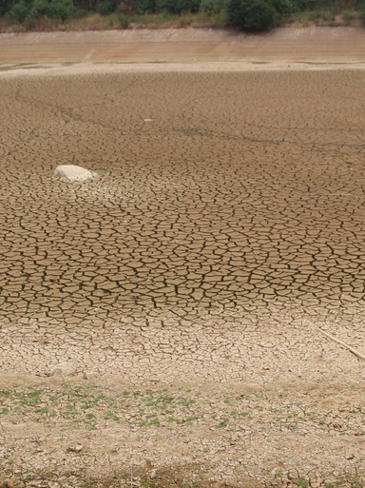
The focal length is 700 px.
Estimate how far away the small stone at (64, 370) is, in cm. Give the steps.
Edge pixels: (49, 373), (76, 373)
Real span ≈ 14.5 cm
Apparent span = 76 − 49 = 27 px
Depth = focal length × real span ÷ apparent span = 700 × 14.5 ÷ 27 = 375.9 cm
